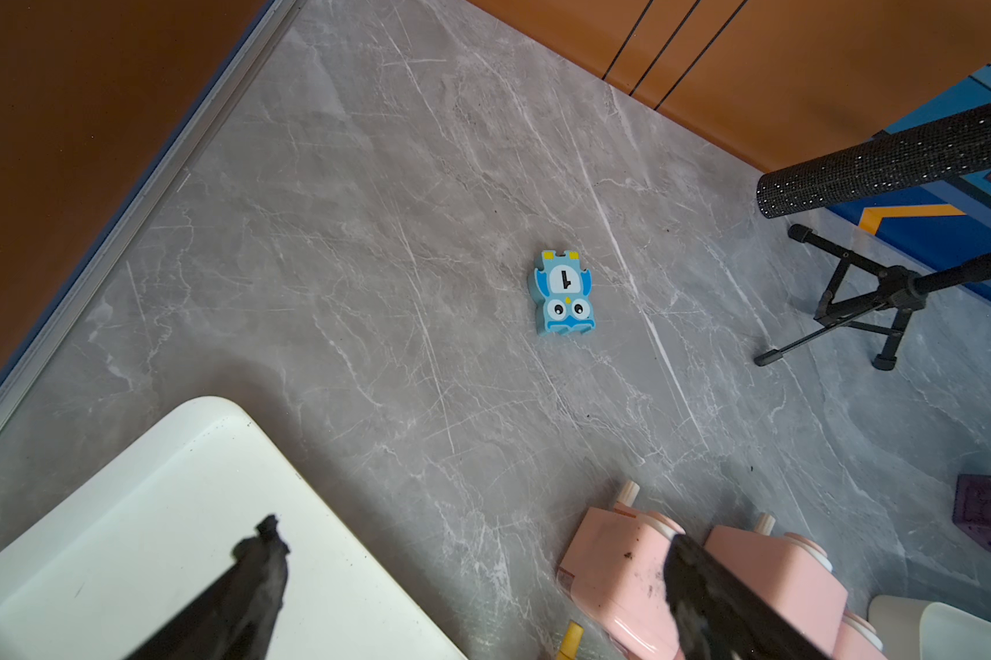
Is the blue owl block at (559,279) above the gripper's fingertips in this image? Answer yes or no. yes
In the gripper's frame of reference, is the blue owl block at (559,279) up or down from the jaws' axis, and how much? 1.0 in down
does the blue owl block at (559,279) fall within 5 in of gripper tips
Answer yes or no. no
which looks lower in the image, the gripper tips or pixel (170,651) pixel (170,651)
